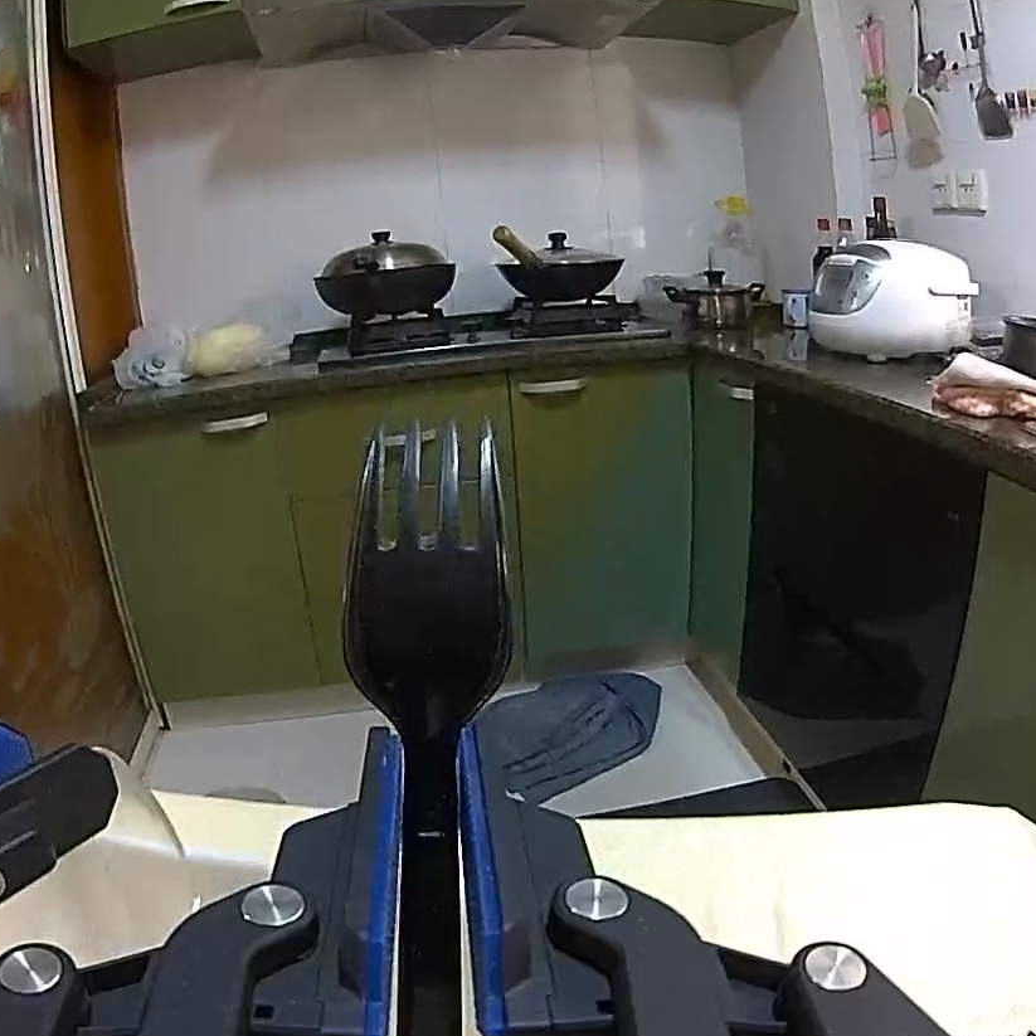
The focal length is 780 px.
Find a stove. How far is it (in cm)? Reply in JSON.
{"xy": [596, 317], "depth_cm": 166.0}
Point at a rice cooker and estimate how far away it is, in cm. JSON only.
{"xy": [881, 301], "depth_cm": 106.7}
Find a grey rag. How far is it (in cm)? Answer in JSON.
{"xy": [546, 738], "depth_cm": 161.7}
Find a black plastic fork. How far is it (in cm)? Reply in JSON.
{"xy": [427, 630], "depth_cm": 11.7}
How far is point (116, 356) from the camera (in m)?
1.74
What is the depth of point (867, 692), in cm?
102.4
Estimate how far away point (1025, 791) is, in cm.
65.8
